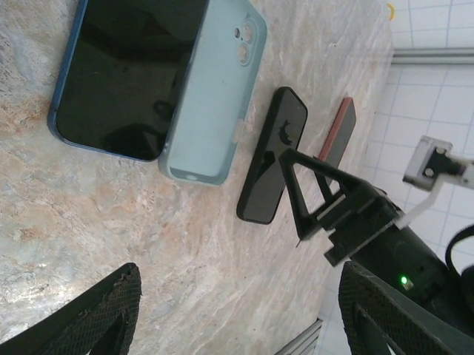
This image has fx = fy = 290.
- I need to point straight at the phone @ [127, 74]. How much left/right, how much up/down?
- left by 6.3 centimetres and up by 5.1 centimetres
- Which way, and how far, should the hand shift sideways to be centered on the case @ [214, 96]?
- left by 2.0 centimetres
- remaining gripper advance to the phone @ [127, 74]?
- 10.1 centimetres
- gripper pushed 10 centimetres where it points... still short of the case @ [214, 96]? (yes/no)
- yes
